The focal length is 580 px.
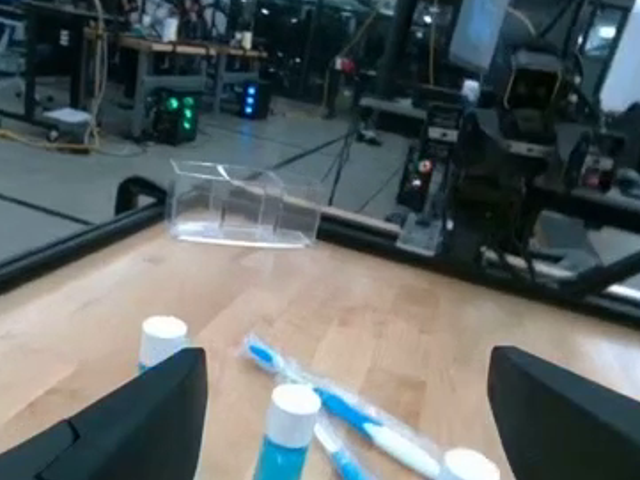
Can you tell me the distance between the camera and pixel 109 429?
6.9cm

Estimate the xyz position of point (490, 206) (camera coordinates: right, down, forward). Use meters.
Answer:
(0.207, -0.040, 0.716)

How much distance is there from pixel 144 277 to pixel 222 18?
16.140 ft

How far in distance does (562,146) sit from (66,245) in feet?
1.53

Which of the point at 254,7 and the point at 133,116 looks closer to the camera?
the point at 133,116

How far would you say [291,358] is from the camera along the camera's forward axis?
45.7cm

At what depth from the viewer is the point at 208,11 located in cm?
494.7

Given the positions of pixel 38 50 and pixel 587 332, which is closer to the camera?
pixel 587 332

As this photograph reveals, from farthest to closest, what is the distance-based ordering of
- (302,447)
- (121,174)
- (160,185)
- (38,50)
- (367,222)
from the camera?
(38,50)
(121,174)
(367,222)
(160,185)
(302,447)

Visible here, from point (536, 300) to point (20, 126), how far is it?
14.883ft

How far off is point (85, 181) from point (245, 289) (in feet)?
10.71

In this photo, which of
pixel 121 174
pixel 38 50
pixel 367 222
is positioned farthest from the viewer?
pixel 38 50

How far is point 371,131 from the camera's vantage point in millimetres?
1443

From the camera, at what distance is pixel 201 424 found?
3.88 inches

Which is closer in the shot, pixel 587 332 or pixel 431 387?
pixel 431 387

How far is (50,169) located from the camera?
358.7 cm

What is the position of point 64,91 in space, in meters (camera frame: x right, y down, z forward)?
(-2.126, -1.236, 4.714)

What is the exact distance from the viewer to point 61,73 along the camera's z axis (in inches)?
178.97

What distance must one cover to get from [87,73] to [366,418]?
471.8 cm

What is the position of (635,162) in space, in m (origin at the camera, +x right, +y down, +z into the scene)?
(1.703, -0.418, 3.197)

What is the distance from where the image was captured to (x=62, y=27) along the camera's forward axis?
4350mm

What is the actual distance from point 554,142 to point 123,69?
4.64 meters

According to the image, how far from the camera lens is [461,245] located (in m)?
0.73
